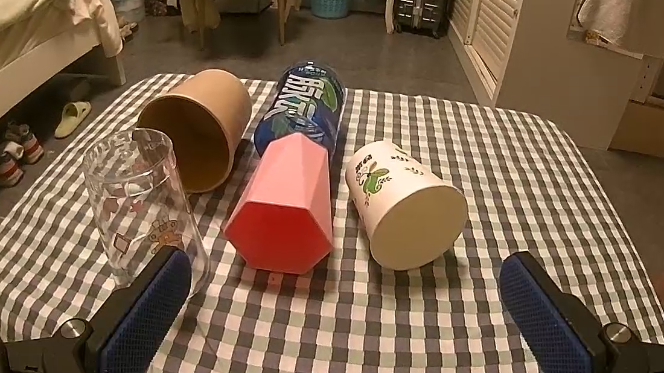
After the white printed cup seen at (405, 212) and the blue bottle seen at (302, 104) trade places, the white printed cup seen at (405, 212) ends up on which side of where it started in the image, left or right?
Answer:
Left.
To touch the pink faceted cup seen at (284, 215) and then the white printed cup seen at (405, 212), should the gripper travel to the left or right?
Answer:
Right.
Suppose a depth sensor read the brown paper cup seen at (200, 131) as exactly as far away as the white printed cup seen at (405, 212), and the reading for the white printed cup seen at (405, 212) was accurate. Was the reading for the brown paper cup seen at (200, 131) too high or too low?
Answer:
Too low.
